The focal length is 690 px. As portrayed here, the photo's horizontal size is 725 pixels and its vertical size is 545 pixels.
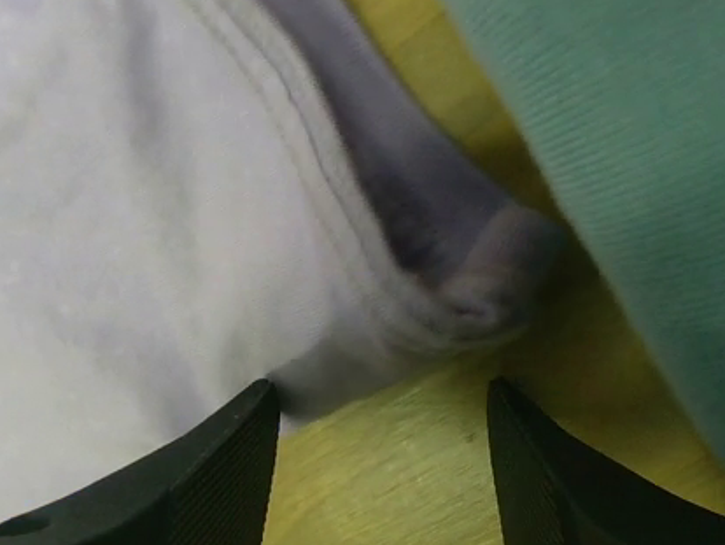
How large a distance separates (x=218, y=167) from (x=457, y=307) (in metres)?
0.06

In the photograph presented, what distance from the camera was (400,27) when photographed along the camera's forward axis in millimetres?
137

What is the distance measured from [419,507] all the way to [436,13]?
11.0 centimetres

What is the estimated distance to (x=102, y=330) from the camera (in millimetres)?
175

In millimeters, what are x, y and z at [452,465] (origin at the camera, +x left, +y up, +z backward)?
(-21, -45, -156)

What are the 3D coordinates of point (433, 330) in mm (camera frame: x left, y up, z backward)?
(-14, -11, -131)

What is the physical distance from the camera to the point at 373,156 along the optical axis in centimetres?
14.3

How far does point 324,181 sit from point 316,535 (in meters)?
0.09

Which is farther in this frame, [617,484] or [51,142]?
[51,142]

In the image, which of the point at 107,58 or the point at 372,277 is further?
the point at 107,58

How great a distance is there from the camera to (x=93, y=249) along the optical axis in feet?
0.56

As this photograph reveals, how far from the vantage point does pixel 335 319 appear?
0.484 ft

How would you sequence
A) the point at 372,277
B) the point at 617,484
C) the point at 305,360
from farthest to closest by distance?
the point at 305,360 > the point at 372,277 > the point at 617,484

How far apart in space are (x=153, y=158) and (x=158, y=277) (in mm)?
28

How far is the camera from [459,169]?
0.14 m

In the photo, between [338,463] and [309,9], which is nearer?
[309,9]

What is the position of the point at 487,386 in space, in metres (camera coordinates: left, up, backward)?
(-0.027, -0.025, -0.146)

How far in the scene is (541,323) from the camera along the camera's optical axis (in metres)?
0.14

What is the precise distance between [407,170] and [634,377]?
0.209 ft

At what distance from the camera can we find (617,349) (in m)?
0.14

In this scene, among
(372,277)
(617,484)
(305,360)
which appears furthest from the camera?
(305,360)

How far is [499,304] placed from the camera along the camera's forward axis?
0.13 meters

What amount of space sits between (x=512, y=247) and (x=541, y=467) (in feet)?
0.16
